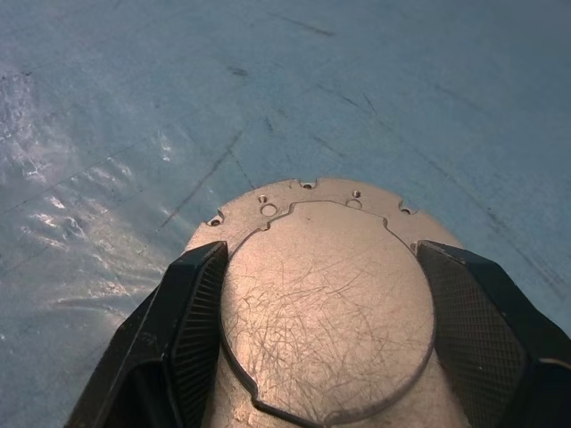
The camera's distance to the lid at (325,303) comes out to 8.7 centimetres.
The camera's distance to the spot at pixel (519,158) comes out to 16.3 centimetres.
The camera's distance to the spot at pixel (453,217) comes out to 14.5 centimetres.
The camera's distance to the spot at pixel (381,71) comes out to 18.4 centimetres.
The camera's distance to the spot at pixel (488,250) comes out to 13.9 centimetres.
